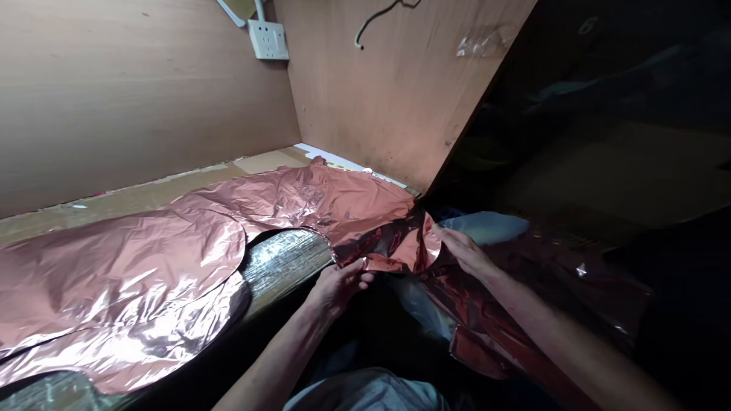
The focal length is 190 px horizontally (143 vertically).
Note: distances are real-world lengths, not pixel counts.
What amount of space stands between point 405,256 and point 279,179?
0.441 meters

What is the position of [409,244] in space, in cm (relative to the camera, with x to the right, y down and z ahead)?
(8.8, 10.2, 38.4)

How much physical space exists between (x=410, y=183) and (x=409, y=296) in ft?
1.228

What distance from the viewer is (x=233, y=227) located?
38.8 cm

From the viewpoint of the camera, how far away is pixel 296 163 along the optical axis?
2.060ft

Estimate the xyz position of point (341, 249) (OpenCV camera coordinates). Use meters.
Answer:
(-0.042, 0.101, 0.335)

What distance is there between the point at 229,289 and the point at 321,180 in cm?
39.0

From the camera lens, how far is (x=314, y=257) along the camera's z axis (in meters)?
0.373

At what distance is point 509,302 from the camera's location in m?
0.300

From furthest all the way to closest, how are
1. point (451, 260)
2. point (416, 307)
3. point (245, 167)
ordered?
1. point (245, 167)
2. point (451, 260)
3. point (416, 307)

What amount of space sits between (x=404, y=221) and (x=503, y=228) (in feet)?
0.825

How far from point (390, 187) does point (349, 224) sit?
0.220 m

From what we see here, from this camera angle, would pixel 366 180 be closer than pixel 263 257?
No

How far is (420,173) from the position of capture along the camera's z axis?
20.38 inches

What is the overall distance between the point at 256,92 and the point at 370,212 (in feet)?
1.920

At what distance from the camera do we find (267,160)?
2.116 ft

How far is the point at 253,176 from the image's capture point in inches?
21.62

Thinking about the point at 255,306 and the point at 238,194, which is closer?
the point at 255,306

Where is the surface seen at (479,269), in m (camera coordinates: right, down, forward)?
(0.188, 0.139, 0.322)

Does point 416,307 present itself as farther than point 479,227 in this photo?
No

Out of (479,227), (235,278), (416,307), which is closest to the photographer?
(235,278)

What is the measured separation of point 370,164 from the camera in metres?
0.624

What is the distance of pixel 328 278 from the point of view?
28.7 centimetres
